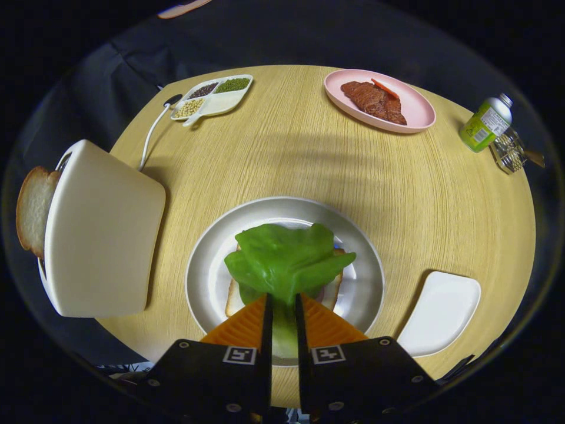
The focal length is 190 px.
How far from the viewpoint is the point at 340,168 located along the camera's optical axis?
230mm

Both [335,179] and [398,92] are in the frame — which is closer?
[335,179]

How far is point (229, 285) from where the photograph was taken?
0.192 meters

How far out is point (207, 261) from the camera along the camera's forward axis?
0.657 feet

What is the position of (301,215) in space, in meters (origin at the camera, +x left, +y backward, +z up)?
(-0.019, -0.201, -0.005)

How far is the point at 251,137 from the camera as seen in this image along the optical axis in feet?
0.880

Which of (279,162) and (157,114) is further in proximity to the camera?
(157,114)

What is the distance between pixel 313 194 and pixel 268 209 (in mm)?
58

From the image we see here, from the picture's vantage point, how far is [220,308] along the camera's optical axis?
184mm

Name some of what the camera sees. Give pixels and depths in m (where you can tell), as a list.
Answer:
- round desk (279, 153): 0.250 m
- toaster (102, 236)
- bread (234, 300): 0.172 m
- plate (208, 264): 0.201 m

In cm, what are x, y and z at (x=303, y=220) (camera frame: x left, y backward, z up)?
(-2.2, -20.2, -1.0)

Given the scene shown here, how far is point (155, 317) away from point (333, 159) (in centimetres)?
36.0

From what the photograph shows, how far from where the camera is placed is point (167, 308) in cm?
19.7

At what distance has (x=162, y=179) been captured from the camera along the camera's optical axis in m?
0.267

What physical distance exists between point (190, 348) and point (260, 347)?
0.035 meters

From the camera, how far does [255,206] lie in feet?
0.648

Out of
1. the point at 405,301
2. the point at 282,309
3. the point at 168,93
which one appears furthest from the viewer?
the point at 168,93

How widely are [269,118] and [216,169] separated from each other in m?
0.128
